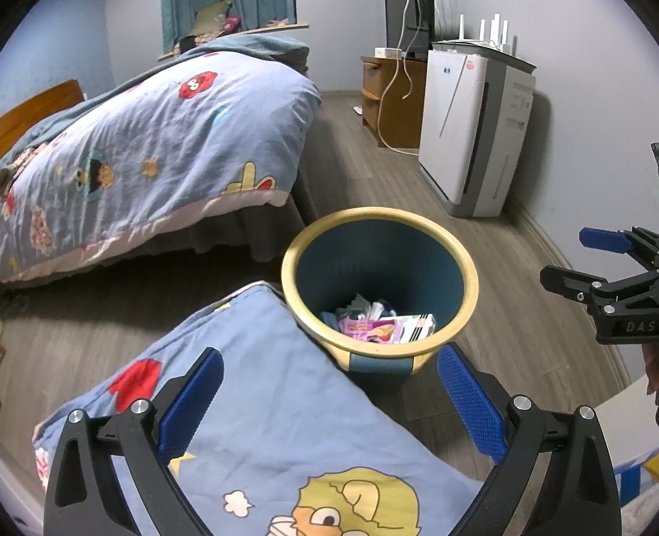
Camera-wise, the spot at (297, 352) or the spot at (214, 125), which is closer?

spot at (297, 352)

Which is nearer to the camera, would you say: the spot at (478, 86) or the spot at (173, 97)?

spot at (173, 97)

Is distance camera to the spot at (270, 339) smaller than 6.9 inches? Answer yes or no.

No.

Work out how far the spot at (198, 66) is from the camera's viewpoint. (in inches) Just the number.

14.8

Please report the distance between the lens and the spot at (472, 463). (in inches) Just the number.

13.6

